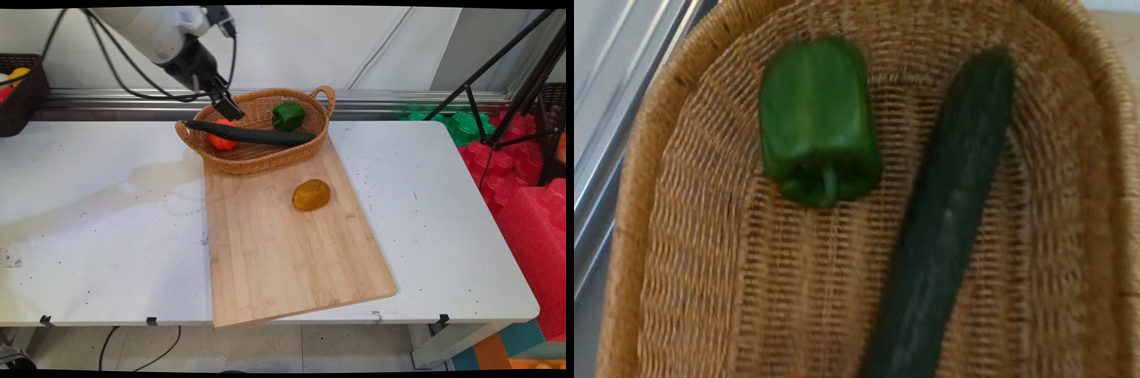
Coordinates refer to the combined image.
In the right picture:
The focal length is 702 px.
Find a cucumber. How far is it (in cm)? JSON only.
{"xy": [934, 268], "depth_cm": 34.6}
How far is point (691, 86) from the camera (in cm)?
41.7
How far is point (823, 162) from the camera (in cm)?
38.2
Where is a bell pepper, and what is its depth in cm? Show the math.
Position in the image: (818, 119)
Opposite edges: (801, 40), (830, 207)
Size in the image = sqrt((830 - 801)^2 + (207 - 40)^2) = 169 px
Real size ≈ 9.3 cm
Distance from the camera = focal length * real size / size in the image = 702 * 9.3 / 169 = 38.6 cm
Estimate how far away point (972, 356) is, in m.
0.385
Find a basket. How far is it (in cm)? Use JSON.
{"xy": [683, 304], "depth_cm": 41.5}
